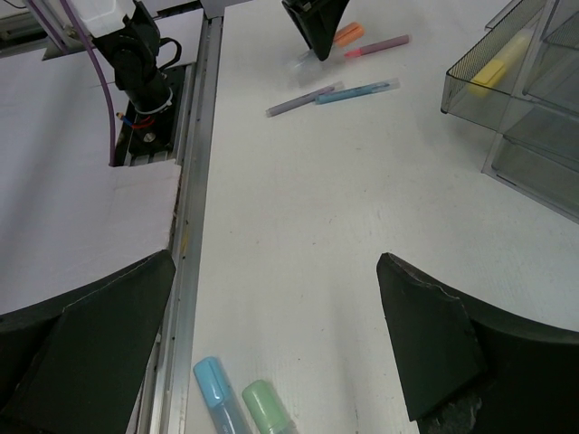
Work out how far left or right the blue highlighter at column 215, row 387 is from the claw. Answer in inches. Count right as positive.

-2.4

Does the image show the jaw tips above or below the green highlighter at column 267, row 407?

above

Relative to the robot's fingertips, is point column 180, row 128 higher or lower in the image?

higher

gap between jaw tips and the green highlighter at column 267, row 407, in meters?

0.222

